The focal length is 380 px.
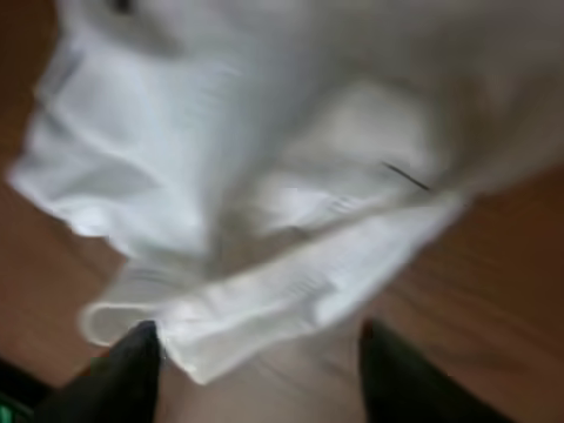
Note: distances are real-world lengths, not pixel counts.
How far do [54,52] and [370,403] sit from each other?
0.23 metres

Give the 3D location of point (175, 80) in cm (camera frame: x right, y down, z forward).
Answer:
(-5.1, -6.3, 18.1)

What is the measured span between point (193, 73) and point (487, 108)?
5.23 inches

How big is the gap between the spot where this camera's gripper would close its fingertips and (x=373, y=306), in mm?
130

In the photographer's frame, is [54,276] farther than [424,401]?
Yes

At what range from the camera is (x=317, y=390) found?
23.8 cm

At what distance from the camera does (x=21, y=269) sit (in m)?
0.27

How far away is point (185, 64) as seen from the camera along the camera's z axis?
181 millimetres

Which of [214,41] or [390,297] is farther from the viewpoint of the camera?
[390,297]

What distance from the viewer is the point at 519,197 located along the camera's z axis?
0.18 m

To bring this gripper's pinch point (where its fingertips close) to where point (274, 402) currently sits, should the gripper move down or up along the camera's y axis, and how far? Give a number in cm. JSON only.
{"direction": "down", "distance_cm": 9.1}

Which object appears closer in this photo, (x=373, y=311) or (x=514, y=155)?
(x=514, y=155)

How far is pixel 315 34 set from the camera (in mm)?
172

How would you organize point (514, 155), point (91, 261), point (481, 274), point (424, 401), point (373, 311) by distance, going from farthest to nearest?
point (91, 261), point (373, 311), point (481, 274), point (514, 155), point (424, 401)

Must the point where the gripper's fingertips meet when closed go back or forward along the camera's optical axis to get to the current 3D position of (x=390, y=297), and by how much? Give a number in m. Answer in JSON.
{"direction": "forward", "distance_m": 0.112}

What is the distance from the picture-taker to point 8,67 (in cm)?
21.5

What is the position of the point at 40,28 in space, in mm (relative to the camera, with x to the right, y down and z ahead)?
(-134, -102, 201)

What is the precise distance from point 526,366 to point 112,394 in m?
0.21

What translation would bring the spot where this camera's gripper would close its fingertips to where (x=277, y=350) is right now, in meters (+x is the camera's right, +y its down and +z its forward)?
(0.004, 0.052, 0.142)

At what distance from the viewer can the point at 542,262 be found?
0.18 m

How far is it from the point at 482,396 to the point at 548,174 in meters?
0.12

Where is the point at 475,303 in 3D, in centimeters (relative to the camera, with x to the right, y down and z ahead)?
(9.7, 4.6, 19.7)

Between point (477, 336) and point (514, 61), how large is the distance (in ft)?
0.43

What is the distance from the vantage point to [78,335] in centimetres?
27.6

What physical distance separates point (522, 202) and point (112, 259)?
0.761 feet

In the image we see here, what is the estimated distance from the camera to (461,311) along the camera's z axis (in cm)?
20.0

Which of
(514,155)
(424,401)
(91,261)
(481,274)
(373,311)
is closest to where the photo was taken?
(424,401)
